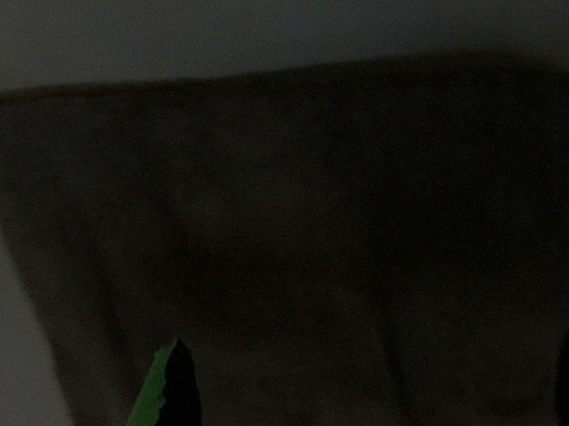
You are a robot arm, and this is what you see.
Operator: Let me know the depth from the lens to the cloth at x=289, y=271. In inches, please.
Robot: about 6.5 in
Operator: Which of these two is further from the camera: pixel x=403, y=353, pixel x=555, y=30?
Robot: pixel x=403, y=353
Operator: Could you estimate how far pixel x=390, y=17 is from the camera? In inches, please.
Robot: about 5.6 in
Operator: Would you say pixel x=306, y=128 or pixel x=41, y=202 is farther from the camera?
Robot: pixel x=41, y=202
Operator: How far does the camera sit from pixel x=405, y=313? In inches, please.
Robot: about 6.4 in
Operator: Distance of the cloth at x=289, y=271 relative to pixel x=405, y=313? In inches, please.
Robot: about 1.2 in
